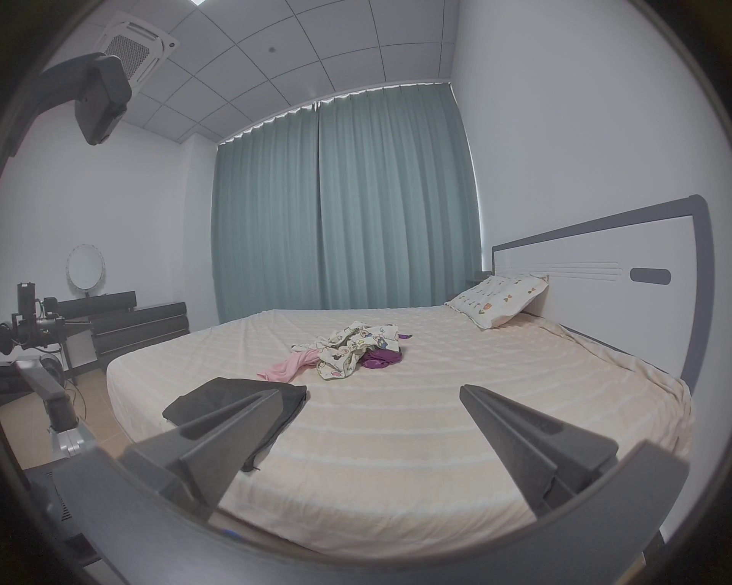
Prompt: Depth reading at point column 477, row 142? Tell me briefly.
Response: Depth: 1.37 meters.

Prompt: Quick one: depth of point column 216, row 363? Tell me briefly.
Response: About 0.62 meters.

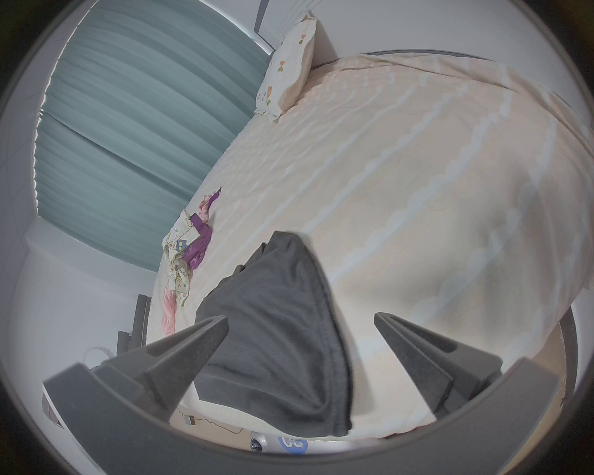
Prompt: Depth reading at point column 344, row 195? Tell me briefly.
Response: Depth: 0.20 meters.

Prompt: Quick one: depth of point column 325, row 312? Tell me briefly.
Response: About 0.15 meters.

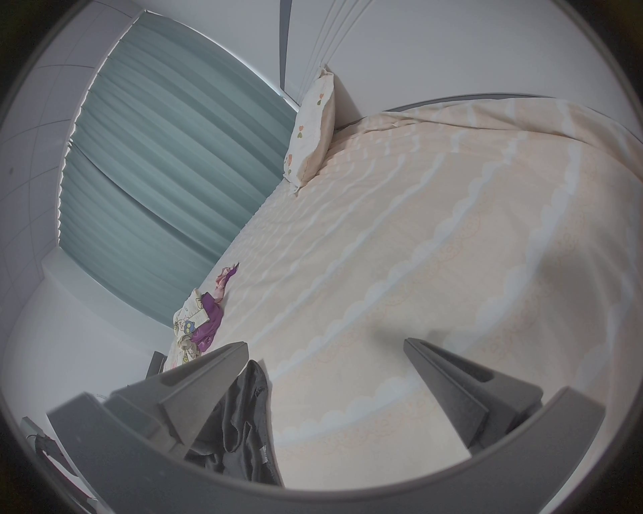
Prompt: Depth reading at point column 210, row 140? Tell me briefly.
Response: Depth: 1.12 meters.

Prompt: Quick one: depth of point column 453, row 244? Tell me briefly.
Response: About 0.12 meters.

